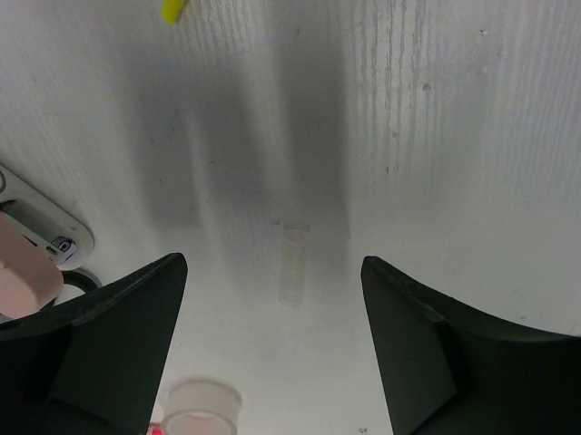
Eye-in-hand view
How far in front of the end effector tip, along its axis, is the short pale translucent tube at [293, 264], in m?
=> Approx. 0.014 m.
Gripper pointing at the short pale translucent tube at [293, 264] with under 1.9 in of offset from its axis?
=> Yes.
